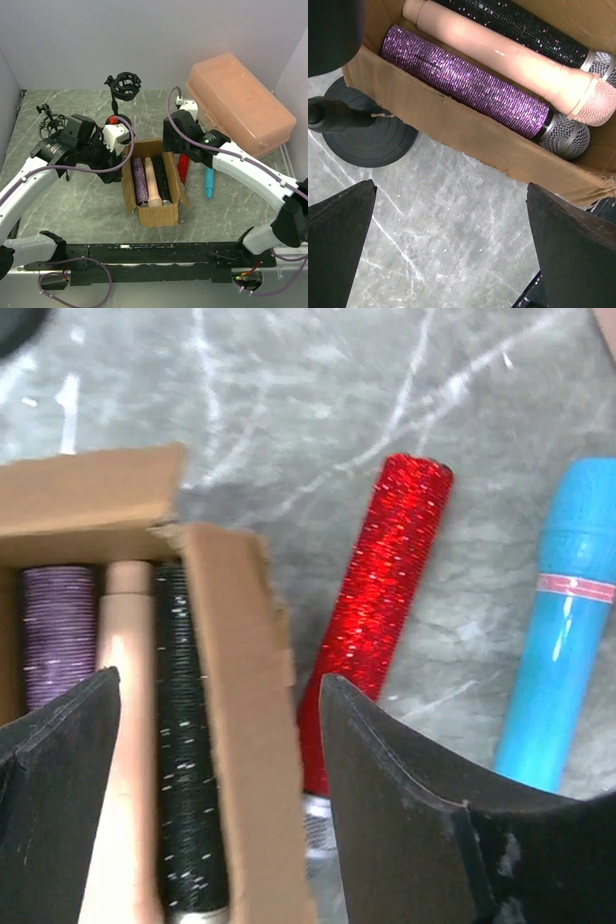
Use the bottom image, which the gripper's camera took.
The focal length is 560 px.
For the glittery red microphone located at x=376, y=591, what's the left/right correction for the gripper?
[1] left by 7.6 cm
[2] right by 7.6 cm
-> [2]
